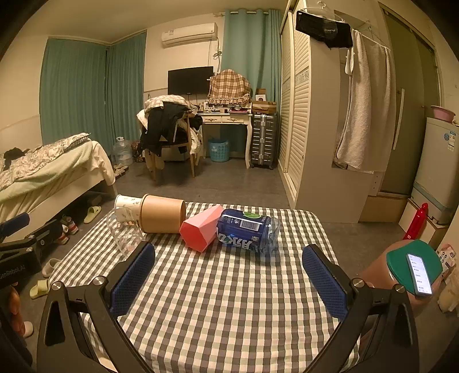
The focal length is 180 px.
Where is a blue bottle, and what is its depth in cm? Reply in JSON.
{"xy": [255, 232], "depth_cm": 30.1}
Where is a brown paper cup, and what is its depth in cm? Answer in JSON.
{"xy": [161, 215], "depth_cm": 34.0}
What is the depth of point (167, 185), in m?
1.837
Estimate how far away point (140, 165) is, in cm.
243.0
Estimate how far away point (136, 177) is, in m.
2.033
